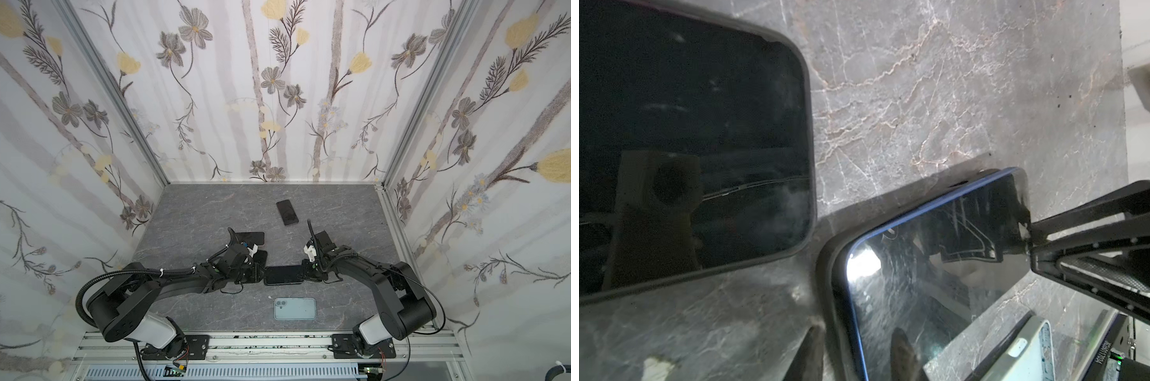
What's the image-vertical offset of the black phone case located at (825,283) from the gripper's line in the wrist camera? I need it in mm.
Nudge it 9 millimeters up.
From the camera, how far is the black phone case located at (825,283)? I need it in mm.
It's roughly 105 millimeters from the lens.
The black phone case located at (825,283) is to the right of the end effector, true? True or false?
False
